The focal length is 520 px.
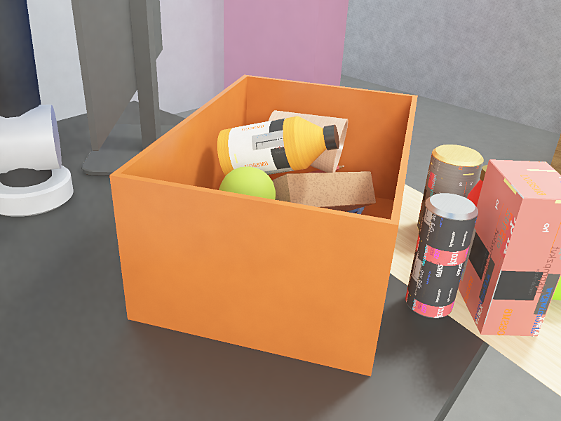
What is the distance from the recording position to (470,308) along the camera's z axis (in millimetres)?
588

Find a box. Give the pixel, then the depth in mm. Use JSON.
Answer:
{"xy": [514, 248], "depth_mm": 506}

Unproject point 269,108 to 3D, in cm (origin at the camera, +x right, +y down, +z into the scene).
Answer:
(-1.7, -15.7, 80.2)

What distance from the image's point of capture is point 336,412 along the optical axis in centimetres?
46.4

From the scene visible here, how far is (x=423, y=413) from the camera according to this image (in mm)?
467

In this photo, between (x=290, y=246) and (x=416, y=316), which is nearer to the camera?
(x=290, y=246)

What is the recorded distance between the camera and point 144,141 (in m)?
0.91

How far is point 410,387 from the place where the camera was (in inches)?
19.39

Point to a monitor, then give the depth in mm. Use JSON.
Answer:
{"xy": [117, 77], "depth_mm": 736}

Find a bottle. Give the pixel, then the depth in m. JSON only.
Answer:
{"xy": [275, 145], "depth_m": 0.627}

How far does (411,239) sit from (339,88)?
242mm

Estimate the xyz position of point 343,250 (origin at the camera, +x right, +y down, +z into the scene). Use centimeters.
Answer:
(5.4, 3.4, 44.4)

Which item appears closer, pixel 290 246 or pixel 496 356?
pixel 290 246

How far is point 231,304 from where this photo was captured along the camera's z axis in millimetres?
506

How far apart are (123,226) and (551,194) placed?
0.41m

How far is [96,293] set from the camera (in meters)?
0.59

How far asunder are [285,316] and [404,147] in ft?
0.73

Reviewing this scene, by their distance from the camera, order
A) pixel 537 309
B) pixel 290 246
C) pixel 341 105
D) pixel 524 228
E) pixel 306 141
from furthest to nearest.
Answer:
pixel 341 105 → pixel 306 141 → pixel 537 309 → pixel 524 228 → pixel 290 246

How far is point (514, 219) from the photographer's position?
0.49m

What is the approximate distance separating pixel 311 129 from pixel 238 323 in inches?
9.88
